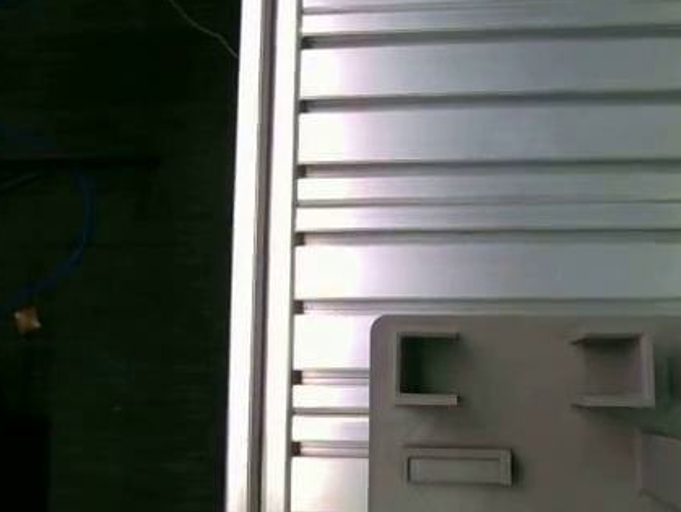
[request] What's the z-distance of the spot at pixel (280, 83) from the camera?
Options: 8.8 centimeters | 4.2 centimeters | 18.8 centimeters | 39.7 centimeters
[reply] 39.7 centimeters
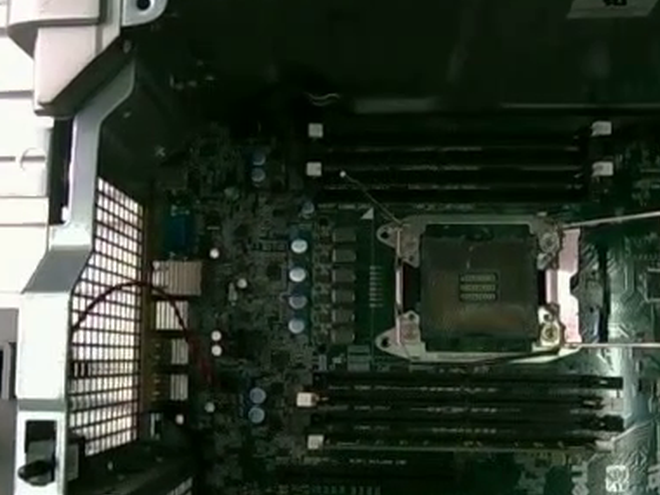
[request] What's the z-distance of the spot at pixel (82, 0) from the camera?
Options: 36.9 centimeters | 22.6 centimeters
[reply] 22.6 centimeters
